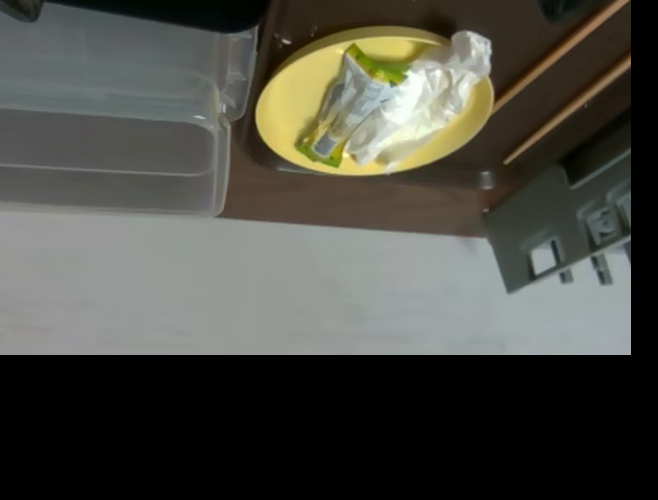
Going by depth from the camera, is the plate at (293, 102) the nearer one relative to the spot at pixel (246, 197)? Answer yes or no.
Yes

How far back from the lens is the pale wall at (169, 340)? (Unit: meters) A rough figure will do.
The depth is 0.54 meters.

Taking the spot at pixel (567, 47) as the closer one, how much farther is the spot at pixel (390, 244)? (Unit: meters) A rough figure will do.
The spot at pixel (390, 244) sits 0.31 meters further back.

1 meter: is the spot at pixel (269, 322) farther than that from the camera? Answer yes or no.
No

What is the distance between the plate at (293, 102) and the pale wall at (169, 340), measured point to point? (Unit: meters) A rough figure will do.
Somewhere around 0.32 meters.

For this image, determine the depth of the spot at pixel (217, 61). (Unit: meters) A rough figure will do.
The depth is 0.29 meters.

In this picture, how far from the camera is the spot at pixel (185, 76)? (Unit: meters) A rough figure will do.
The spot at pixel (185, 76) sits about 0.26 meters away.

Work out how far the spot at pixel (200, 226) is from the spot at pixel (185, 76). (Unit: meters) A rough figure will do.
Approximately 0.37 meters.

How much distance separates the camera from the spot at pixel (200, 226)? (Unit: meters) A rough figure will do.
Close to 0.60 meters.

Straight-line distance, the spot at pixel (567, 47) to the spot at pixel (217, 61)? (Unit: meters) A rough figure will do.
Around 0.25 meters.

